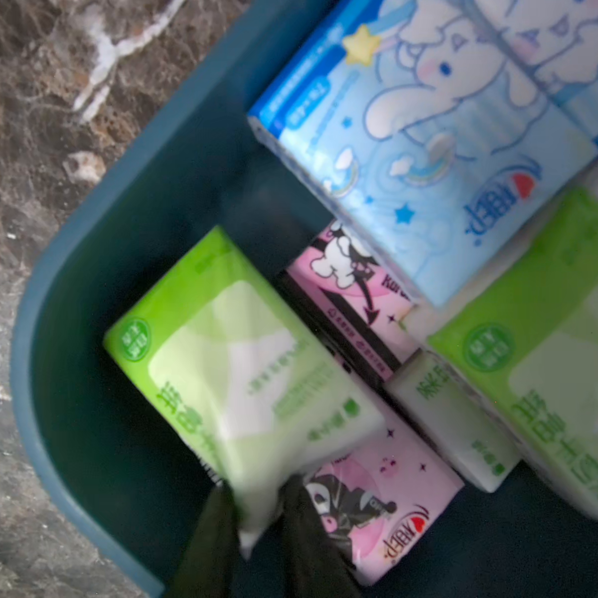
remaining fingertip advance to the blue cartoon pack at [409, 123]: 2.9 cm
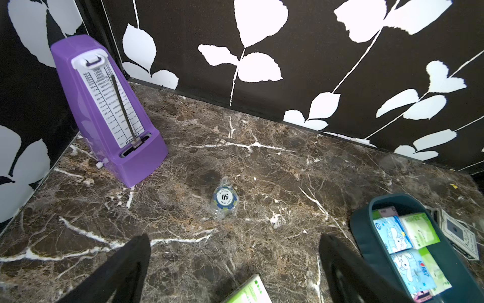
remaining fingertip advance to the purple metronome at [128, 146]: 17.0 cm
